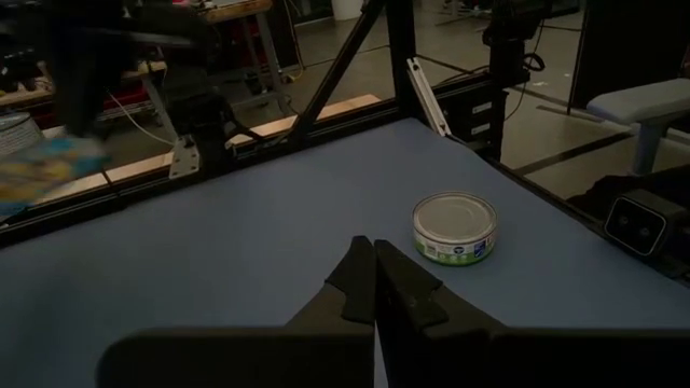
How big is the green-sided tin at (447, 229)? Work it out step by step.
True size ≈ 7.7 cm
Endpoints: (414, 229), (495, 229)
Size in the image = 495 - 414 = 81 px
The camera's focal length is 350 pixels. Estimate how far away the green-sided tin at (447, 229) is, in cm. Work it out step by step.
Depth = focal length · true size / size in the image = 350 · 7.7 / 81 = 33.3 cm
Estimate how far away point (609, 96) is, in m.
0.604
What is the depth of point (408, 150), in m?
0.561
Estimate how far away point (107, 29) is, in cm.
26.8
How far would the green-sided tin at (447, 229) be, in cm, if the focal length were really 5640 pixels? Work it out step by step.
Depth = focal length · true size / size in the image = 5640 · 7.7 / 81 = 536.1 cm
